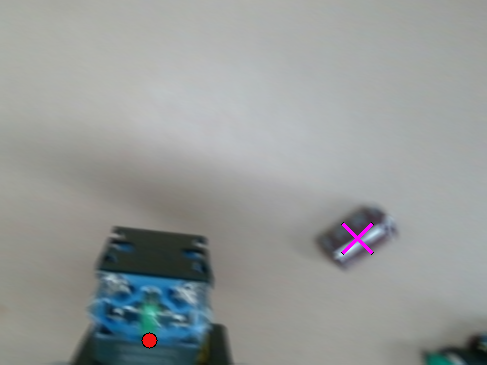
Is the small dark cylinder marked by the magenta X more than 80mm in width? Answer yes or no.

no

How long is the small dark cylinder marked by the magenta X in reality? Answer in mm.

57mm

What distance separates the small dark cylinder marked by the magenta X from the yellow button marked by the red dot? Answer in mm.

229mm

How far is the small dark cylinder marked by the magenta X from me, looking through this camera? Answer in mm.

308mm

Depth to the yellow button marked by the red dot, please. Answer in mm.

130mm

